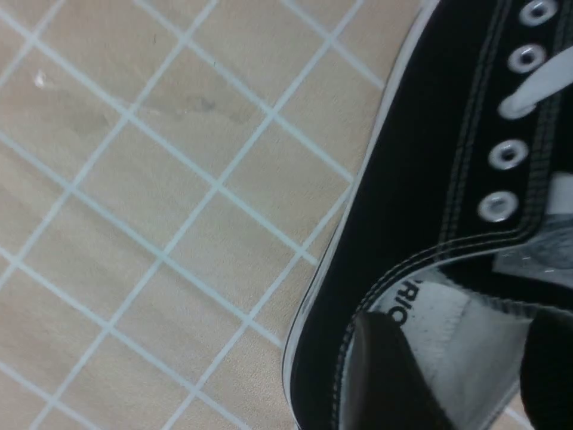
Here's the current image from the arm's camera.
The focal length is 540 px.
Input: Quick sanity check: the spot at 392,269 more than 30 cm out from the camera? Yes or no?
Output: no
Input: What distance separates the spot at 517,239 from the camera, in centimetres? Tell me briefly.
Output: Looks like 16.2 cm.
Input: What's the range from the camera to the spot at 260,86, in centimetres? Tell me briefly.
Output: About 23.5 cm from the camera.
Input: How far does the spot at 6,63 lie from the point of view of this shot, in centimetres? Tell me briefly.
Output: Roughly 22.1 cm.
Input: Camera-to-spot at 240,110 range, in centimetres? Answer in a sentence.
Output: The camera is 23.5 cm from the spot at 240,110.
Input: So how far away from us is the spot at 158,19 in this picture, in centimetres? Tell me briefly.
Output: Maybe 22.8 cm.
